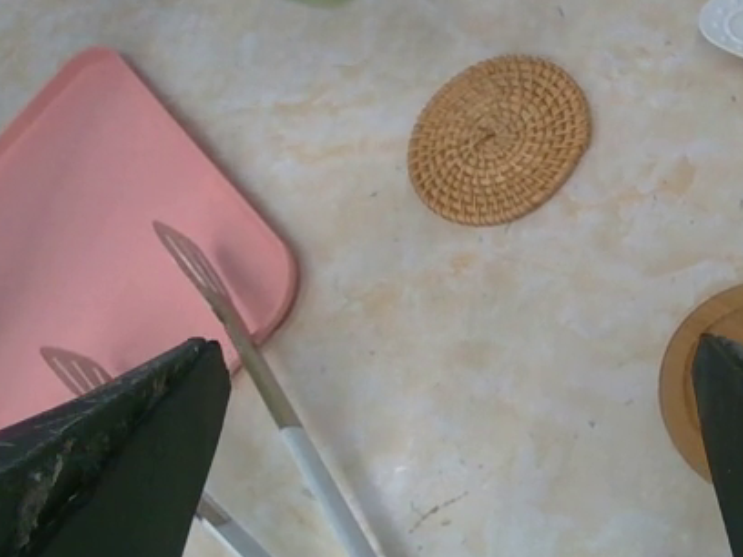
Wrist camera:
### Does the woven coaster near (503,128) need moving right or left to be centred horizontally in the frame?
left

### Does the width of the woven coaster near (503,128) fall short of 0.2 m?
yes

